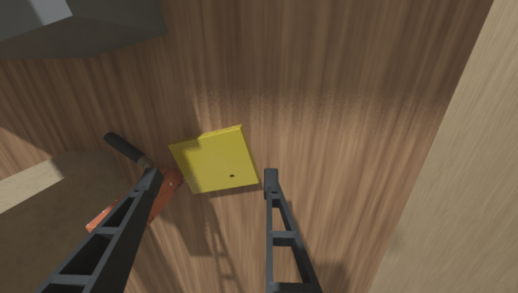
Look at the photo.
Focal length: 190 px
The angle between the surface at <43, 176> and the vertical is 0 degrees.
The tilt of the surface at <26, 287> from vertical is 0 degrees.
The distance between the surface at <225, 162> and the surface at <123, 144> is 0.097 m.
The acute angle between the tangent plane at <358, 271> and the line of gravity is 90 degrees.
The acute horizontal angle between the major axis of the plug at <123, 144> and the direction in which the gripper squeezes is 42 degrees.
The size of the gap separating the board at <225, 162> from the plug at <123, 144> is 0.029 m.
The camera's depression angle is 64 degrees.
